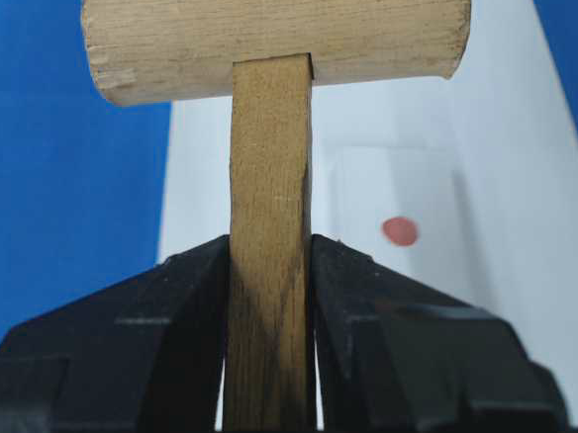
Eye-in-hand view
[request] How far into the scene is the surface at [135, 236], counting from the camera in inches? Answer in JSON.
[reply] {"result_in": 12.0}
[request] Which is the far one, the surface at [572, 303] or the surface at [248, 207]? Answer in JSON.
[reply] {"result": "surface at [572, 303]"}
[request] how much farther is the surface at [558, 102] compared to the surface at [162, 64]
Use inches. Answer in JSON.
[reply] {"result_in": 8.9}
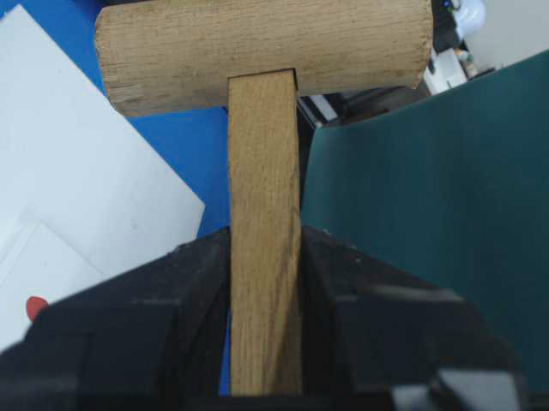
[request] How far into the scene is the surface at [273, 347], counting from the camera in inches? Answer in JSON.
[reply] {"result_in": 4.9}
[request] Which is the far one, the surface at [160, 102] or the surface at [218, 176]? Answer in JSON.
[reply] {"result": "surface at [218, 176]"}
[request] how much farther is the surface at [72, 207] compared to the surface at [183, 97]
Use inches. Answer in JSON.
[reply] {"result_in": 9.4}
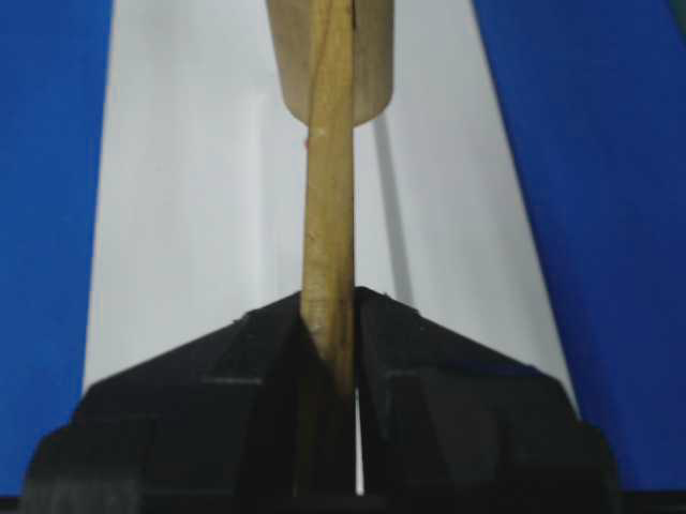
[request] How far into the scene is the surface at [526, 229], counting from the camera in inches? Answer in JSON.
[reply] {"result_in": 15.0}
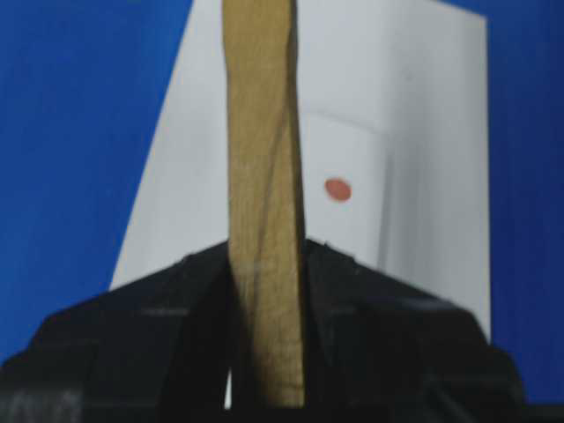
[request] How far into the scene is the surface at [449, 237], counting from the camera in inches? Answer in JSON.
[reply] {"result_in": 14.5}
